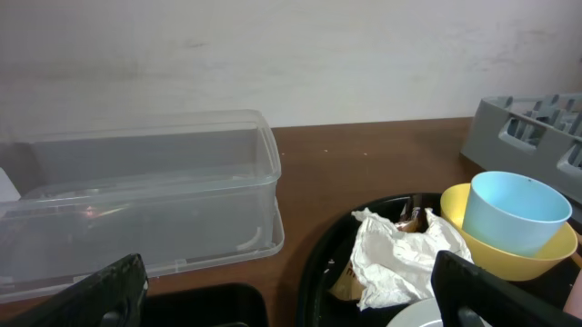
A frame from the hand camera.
> By how much, and which way, is the crumpled napkin @ column 396, row 254 off to the side of the gripper?
Right: 9 centimeters
> The yellow-green bowl @ column 504, row 259 within 50 centimeters of the fingers' ends?
Yes
> Where along the depth axis is the crumpled napkin @ column 396, row 254, counting from the camera?
26 centimeters
